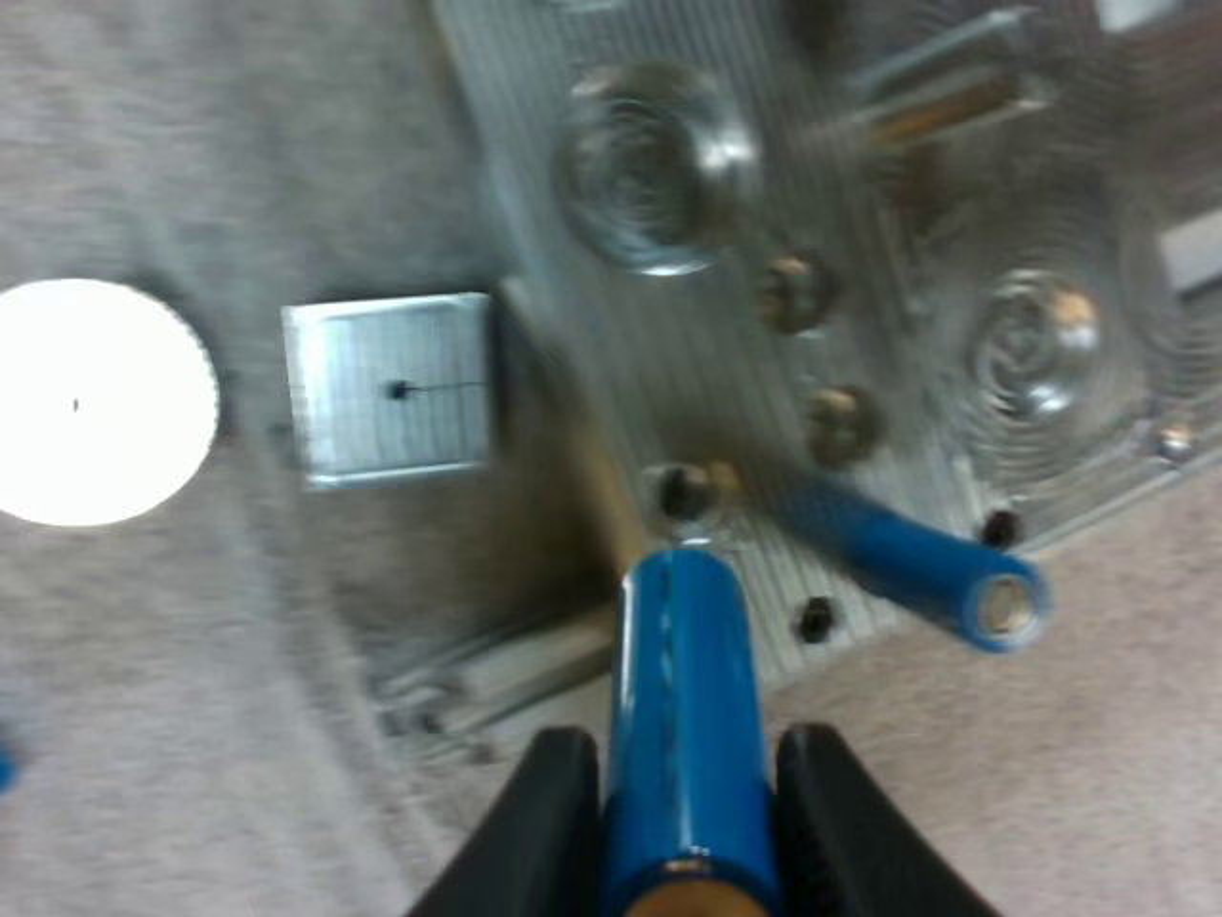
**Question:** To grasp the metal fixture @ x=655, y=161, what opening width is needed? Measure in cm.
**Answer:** 3.8 cm, roughly.

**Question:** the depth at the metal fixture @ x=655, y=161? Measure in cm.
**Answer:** Its depth is about 23.3 cm.

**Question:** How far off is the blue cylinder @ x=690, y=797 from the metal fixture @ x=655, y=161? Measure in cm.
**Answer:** roughly 16.2 cm

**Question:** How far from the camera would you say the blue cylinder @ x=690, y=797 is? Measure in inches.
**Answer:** Depth: 3.9 in.

